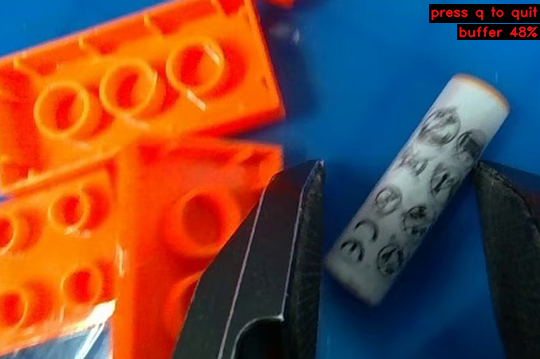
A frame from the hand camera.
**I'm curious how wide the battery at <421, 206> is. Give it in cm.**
Around 1.4 cm across.

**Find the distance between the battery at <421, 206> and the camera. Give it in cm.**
The depth is 9.7 cm.

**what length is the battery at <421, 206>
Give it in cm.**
Best guess, 5.2 cm.

